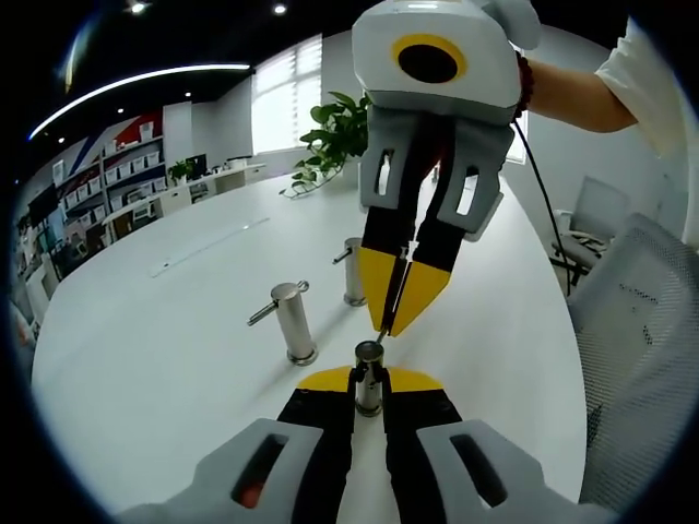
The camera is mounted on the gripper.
the surface at 346,355 camera range = 17 cm.
camera proximity the surface at 318,95 vs the surface at 282,217 = The surface at 282,217.
larger camera distance the surface at 451,92 or the surface at 232,149 = The surface at 232,149.
depth of the surface at 549,163 = 145 cm.
